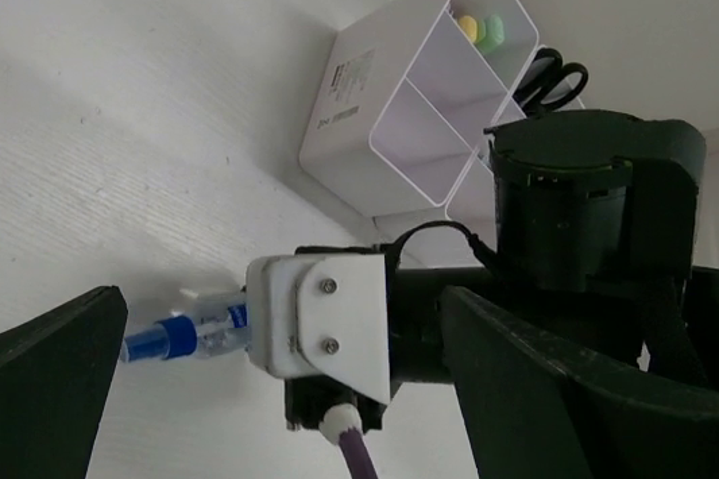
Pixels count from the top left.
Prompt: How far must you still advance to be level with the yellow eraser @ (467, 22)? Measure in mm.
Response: 273 millimeters.

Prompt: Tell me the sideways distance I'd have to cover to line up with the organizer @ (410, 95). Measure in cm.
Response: Right: 8.1 centimeters.

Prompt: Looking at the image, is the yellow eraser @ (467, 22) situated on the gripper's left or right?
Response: Right.

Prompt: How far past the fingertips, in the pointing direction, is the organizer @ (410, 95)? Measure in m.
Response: 0.221 meters.

